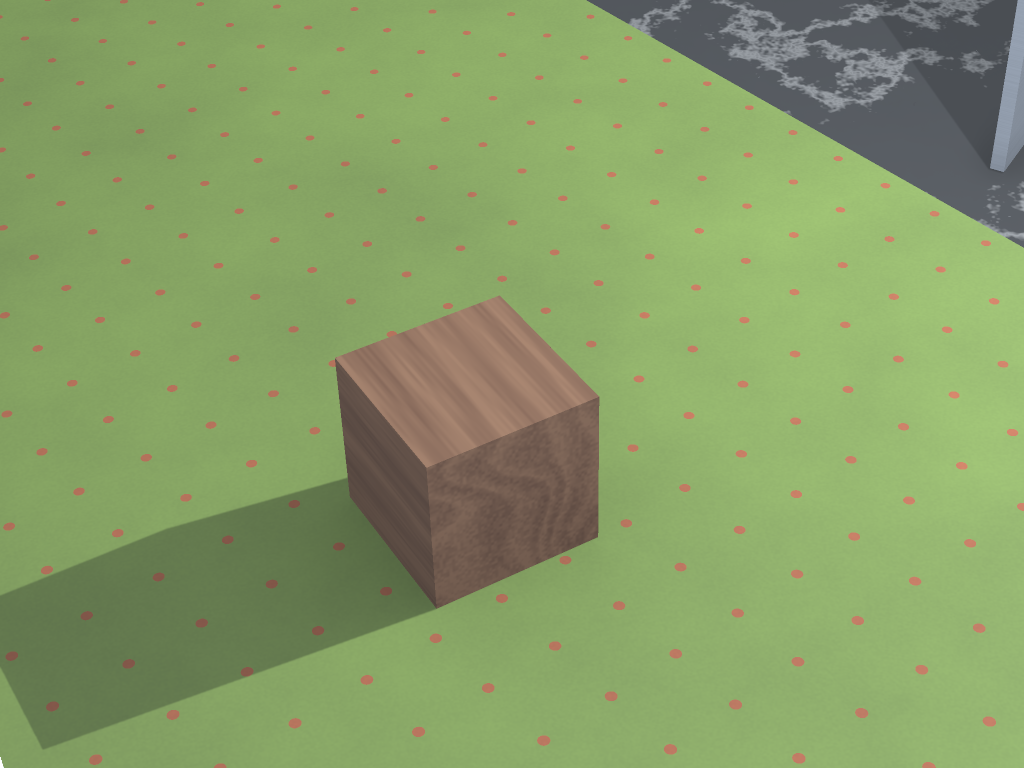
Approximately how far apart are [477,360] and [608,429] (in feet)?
0.171

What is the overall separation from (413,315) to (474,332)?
69 mm

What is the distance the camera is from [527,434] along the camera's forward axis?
0.365 metres

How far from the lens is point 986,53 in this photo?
6.564 feet

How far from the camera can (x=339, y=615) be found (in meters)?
0.380

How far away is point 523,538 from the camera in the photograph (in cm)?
38.3

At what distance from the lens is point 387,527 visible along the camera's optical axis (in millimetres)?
390

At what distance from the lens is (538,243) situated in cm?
47.5

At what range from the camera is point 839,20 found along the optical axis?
2.061m

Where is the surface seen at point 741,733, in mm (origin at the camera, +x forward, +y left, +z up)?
(355, -43, -65)

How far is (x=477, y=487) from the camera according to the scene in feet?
1.202

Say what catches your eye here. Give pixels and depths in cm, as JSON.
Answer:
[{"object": "cube", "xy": [470, 448], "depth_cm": 36.0}]

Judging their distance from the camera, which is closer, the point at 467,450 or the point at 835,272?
the point at 467,450

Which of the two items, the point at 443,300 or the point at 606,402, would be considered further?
the point at 443,300

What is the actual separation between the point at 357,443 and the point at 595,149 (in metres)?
0.150

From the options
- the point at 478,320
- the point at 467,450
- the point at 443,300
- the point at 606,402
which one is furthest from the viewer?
the point at 443,300

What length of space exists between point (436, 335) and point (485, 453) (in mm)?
35

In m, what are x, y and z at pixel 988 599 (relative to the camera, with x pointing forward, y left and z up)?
(0.379, -0.095, -0.043)
